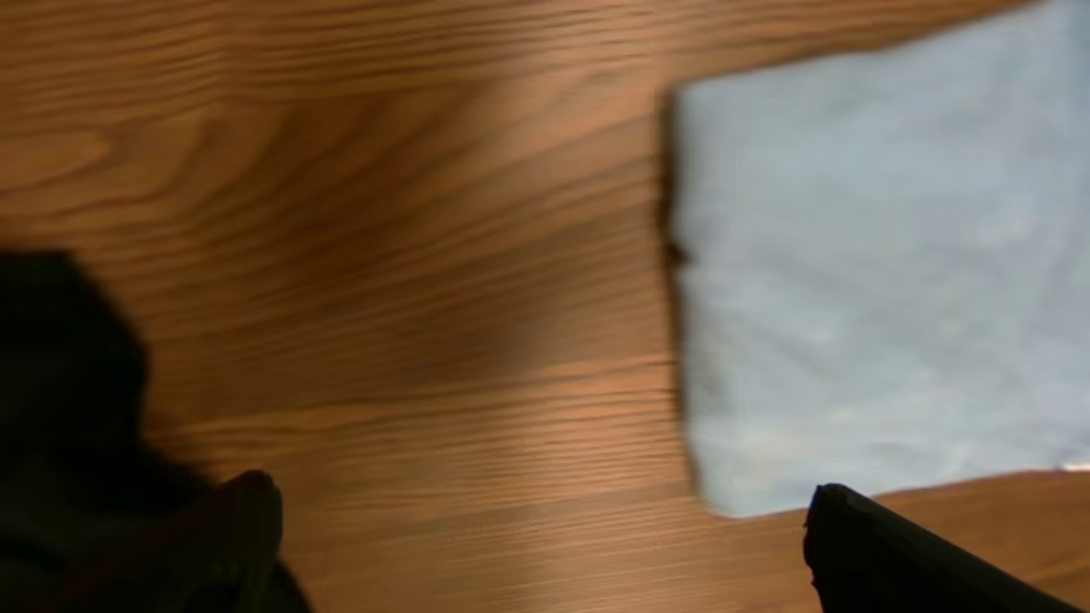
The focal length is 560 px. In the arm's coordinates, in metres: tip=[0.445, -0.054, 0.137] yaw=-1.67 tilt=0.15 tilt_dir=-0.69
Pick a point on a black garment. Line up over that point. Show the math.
Black garment: at (111, 496)
Spot straight below the gripper: (518, 275)
Error right in the image ≈ -0.163 m
Error up in the image ≈ -0.081 m
Image right, in the arm's axes = (cos(yaw), sin(yaw)) = (cos(-1.67), sin(-1.67)) = (-0.099, -0.995)
Image up, in the arm's axes = (-sin(yaw), cos(yaw)) = (0.995, -0.099)
Move = error right · image right + error up · image up = -0.163 · (-0.099, -0.995) + (-0.081) · (0.995, -0.099) = (-0.064, 0.170) m
Goal = tip + move = (0.445, -0.054) + (-0.064, 0.170) = (0.381, 0.116) m
Distance to move = √((-0.064)² + 0.170²) = 0.182 m
Lined up already (within 0.02 m)? 0.182 ≥ 0.02, so no
